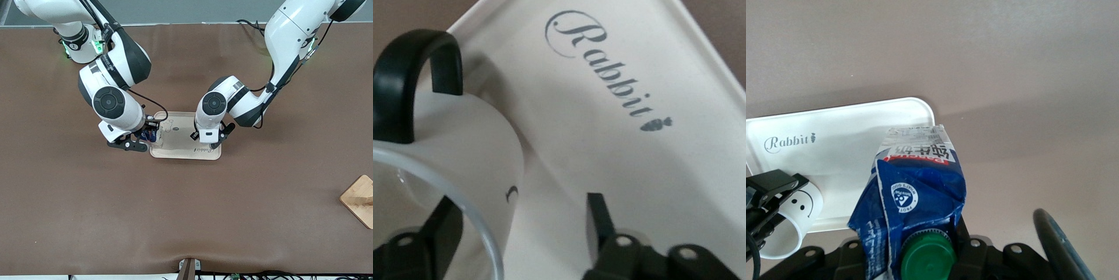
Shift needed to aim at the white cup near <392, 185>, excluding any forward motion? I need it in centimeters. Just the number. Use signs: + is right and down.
(-7.6, -0.7)

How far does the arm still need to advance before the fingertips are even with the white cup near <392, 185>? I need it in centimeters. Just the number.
2.8

